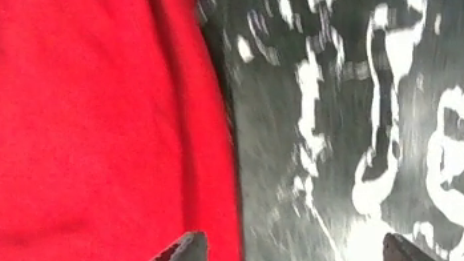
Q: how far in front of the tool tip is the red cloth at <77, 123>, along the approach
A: The approach-axis offset between the TCP and the red cloth at <77, 123> is 0.113m.
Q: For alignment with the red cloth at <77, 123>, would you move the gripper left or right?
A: From the hand's current position, the red cloth at <77, 123> is to the left.
